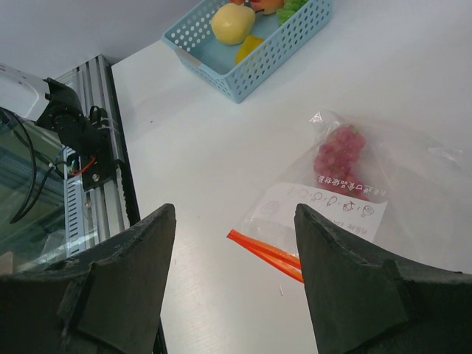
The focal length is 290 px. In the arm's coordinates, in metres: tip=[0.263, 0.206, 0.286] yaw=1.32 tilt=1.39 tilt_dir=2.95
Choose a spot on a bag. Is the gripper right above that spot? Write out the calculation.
Bag: pixel (387, 184)
Where the gripper would land: (288, 269)
Error right in the picture: about 0.137 m
Error up in the picture: about 0.126 m
Picture right, in the arm's axes = (cos(yaw), sin(yaw)) = (cos(1.32), sin(1.32)) = (0.248, 0.969)
Picture up, in the arm's axes = (-sin(yaw), cos(yaw)) = (-0.969, 0.248)
Move = error right * picture right + error up * picture up = 0.137 * (0.248, 0.969) + 0.126 * (-0.969, 0.248) = (-0.088, 0.164) m
New position = tip + move = (0.263, 0.206) + (-0.088, 0.164) = (0.175, 0.370) m
Length of the move = sqrt((-0.088)^2 + 0.164^2) = 0.186 m
Lined up (within 0.02 m)? 0.186 >= 0.02, so no
